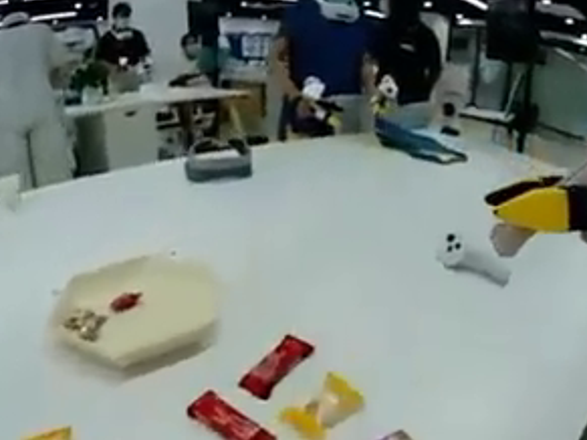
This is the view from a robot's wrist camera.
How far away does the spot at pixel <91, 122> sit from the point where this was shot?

108.0 in

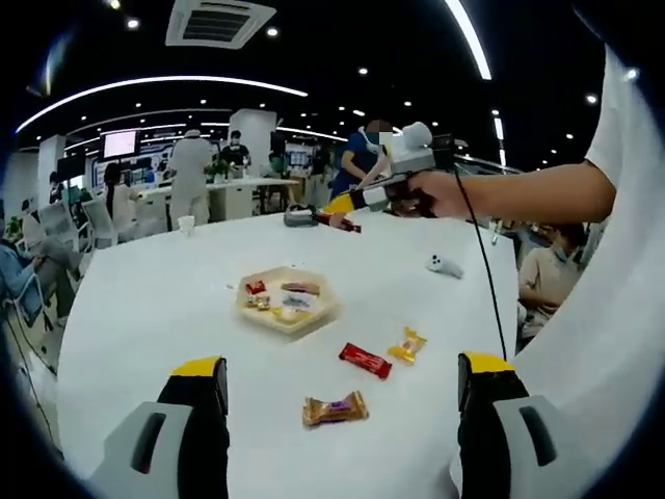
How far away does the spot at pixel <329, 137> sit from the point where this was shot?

212.0 in

